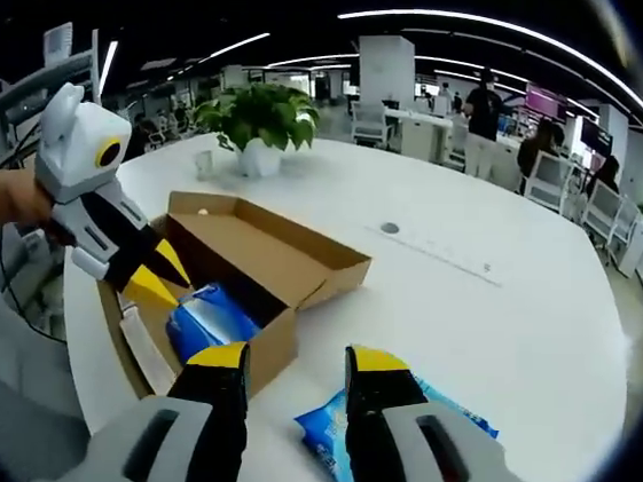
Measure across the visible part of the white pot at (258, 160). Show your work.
Real span ≈ 12.9 cm
Edge pixels: (238, 157), (280, 157)
Apparent span = 280 - 238 = 42 px
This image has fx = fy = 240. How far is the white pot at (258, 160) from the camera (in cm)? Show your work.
Distance = focal length * real span / apparent span = 240 * 12.9 / 42 = 73.7 cm
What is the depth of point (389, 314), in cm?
29.0
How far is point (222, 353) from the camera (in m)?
0.09
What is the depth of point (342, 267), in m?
0.34
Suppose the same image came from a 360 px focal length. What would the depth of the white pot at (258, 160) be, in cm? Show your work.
Distance = focal length * real span / apparent span = 360 * 12.9 / 42 = 110.6 cm
